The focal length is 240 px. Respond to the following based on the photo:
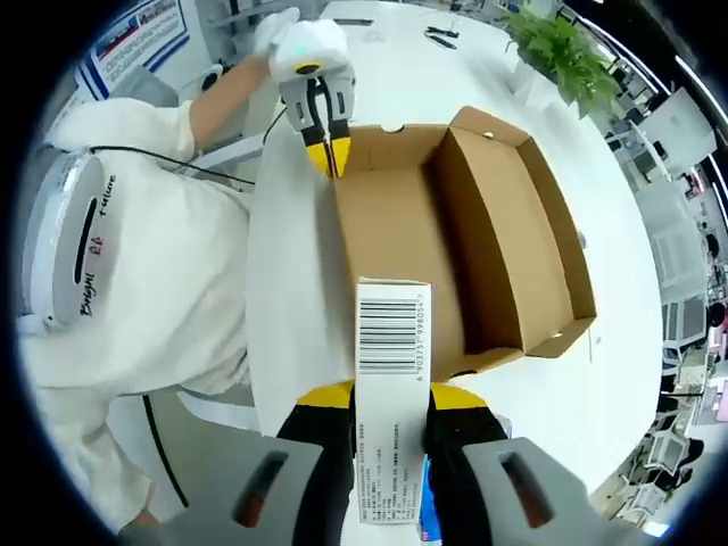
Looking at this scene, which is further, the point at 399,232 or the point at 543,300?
the point at 399,232

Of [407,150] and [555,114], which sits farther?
[555,114]

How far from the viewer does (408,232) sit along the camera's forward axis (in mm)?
313

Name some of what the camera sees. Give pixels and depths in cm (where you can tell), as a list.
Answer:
- green plant (563, 51)
- barcode (393, 341): 8.5 cm

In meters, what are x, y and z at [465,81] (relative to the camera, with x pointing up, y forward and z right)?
(0.515, 0.443, 0.216)

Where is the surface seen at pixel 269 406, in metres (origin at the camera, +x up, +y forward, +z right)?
(-0.164, 0.245, -0.144)

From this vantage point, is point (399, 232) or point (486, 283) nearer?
point (486, 283)

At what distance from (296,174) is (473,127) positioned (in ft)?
0.868

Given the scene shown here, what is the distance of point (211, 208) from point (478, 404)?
37.7cm

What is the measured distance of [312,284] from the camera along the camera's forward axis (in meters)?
0.288

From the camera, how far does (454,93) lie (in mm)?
415

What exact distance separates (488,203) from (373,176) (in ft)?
0.555

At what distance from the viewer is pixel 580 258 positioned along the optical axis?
25.4 centimetres

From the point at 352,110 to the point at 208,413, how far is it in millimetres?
532

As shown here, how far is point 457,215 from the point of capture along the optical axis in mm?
294

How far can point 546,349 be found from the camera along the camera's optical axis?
0.642ft

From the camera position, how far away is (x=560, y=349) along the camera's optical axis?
0.604ft

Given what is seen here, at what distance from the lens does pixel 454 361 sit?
0.265 m
